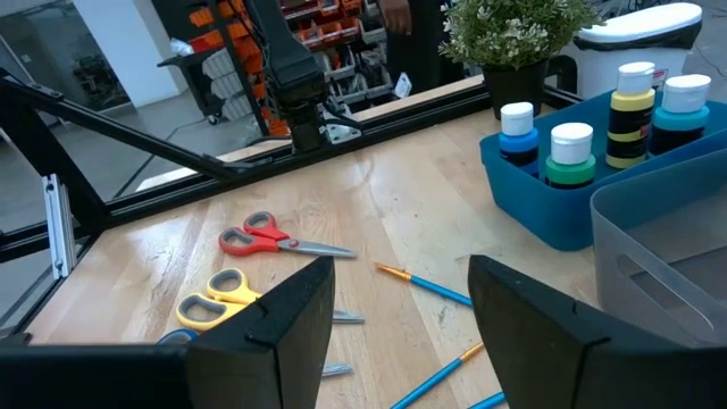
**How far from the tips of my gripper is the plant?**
roughly 16.3 inches

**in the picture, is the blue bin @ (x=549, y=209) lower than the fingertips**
no

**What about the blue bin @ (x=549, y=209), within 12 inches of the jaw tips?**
yes

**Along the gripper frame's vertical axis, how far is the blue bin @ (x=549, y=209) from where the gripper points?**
1.9 inches down

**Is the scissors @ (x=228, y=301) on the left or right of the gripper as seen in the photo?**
left

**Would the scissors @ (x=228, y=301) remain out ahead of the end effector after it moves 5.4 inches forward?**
yes

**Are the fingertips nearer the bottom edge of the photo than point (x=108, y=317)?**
no

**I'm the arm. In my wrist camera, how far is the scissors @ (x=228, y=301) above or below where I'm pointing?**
5.9 inches down

